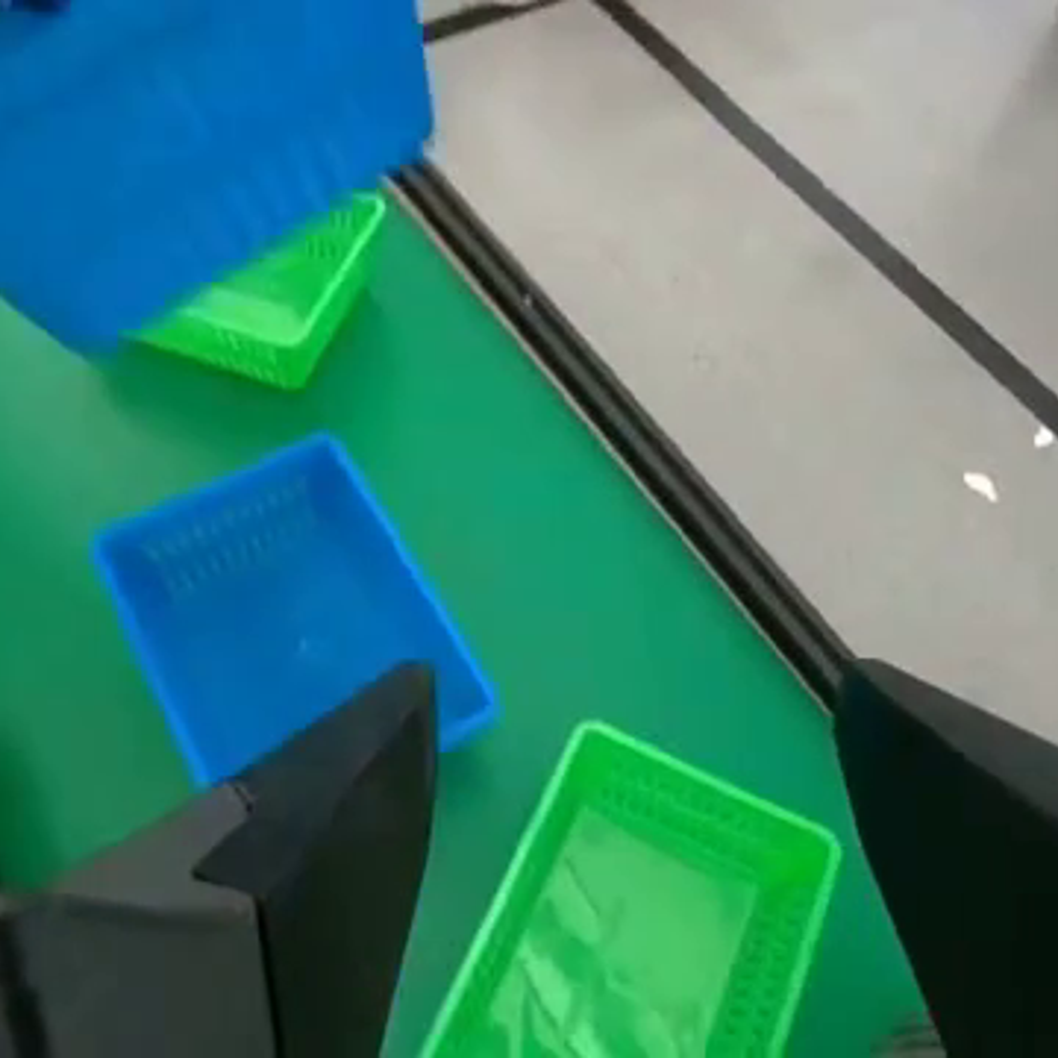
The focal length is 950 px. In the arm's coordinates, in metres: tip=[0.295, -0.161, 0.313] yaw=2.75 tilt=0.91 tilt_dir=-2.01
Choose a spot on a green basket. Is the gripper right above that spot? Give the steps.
Green basket: at (642, 953)
Where the gripper would land: (517, 991)
Error right in the image ≈ 0.051 m
Error up in the image ≈ 0.015 m
Image right, in the arm's axes = (cos(yaw), sin(yaw)) = (cos(2.75), sin(2.75)) = (-0.924, 0.382)
Image up, in the arm's axes = (-sin(yaw), cos(yaw)) = (-0.382, -0.924)
Move = error right · image right + error up · image up = 0.051 · (-0.924, 0.382) + 0.015 · (-0.382, -0.924) = (-0.053, 0.006) m
New position = tip + move = (0.295, -0.161) + (-0.053, 0.006) = (0.242, -0.155) m
Length of the move = √((-0.053)² + 0.006²) = 0.053 m
Lined up (within 0.02 m)? 0.053 ≥ 0.02, so no
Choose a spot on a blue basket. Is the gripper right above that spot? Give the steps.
Blue basket: at (268, 589)
Where the gripper would land: (517, 991)
Error right in the image ≈ -0.121 m
Error up in the image ≈ 0.169 m
Image right, in the arm's axes = (cos(yaw), sin(yaw)) = (cos(2.75), sin(2.75)) = (-0.924, 0.382)
Image up, in the arm's axes = (-sin(yaw), cos(yaw)) = (-0.382, -0.924)
Move = error right · image right + error up · image up = -0.121 · (-0.924, 0.382) + 0.169 · (-0.382, -0.924) = (0.047, -0.202) m
New position = tip + move = (0.295, -0.161) + (0.047, -0.202) = (0.342, -0.363) m
Length of the move = √(0.047² + (-0.202)²) = 0.207 m
Lined up (within 0.02 m)? 0.207 ≥ 0.02, so no
